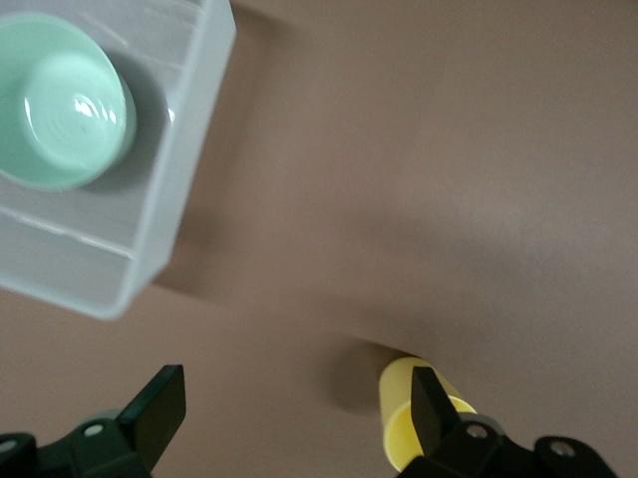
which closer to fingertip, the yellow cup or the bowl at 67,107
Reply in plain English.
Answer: The yellow cup, it's closer.
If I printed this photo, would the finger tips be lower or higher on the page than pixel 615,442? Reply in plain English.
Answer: In the photo, the finger tips appear higher than pixel 615,442.
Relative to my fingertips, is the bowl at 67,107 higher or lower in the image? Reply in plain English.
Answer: The bowl at 67,107 is higher in the image.
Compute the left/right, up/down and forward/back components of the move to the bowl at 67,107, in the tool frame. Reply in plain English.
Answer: Go 204 mm left, 162 mm up and 172 mm forward.
